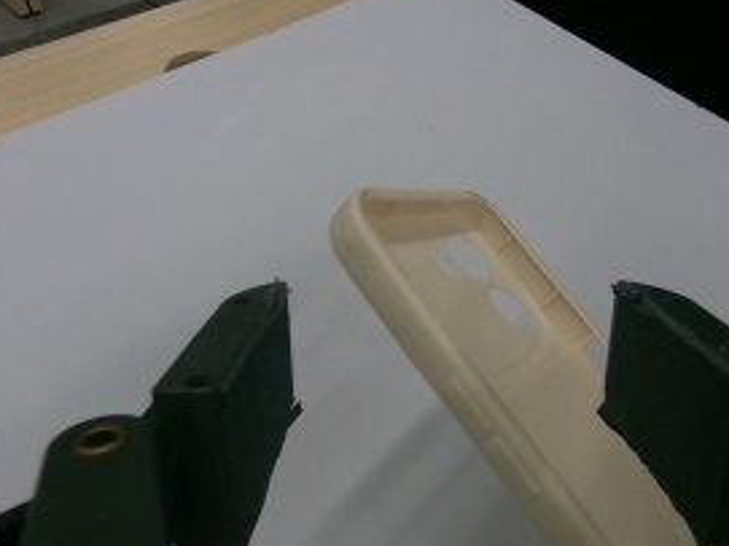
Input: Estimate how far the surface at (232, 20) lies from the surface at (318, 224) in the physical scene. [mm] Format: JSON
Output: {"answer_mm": 236}
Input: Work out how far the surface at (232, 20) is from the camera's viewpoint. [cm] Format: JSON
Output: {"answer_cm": 46}
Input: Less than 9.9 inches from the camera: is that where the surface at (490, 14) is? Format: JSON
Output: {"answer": false}
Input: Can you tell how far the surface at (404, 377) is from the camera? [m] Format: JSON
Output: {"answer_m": 0.26}
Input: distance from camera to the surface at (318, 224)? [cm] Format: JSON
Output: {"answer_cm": 31}
